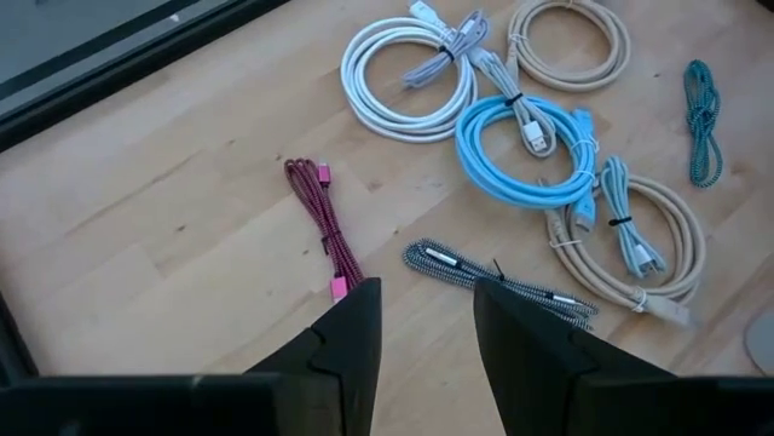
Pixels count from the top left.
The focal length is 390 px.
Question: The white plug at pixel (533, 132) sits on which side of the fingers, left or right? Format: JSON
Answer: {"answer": "right"}

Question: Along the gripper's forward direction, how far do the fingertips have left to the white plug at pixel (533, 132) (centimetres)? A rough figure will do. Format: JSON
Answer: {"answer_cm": 30}

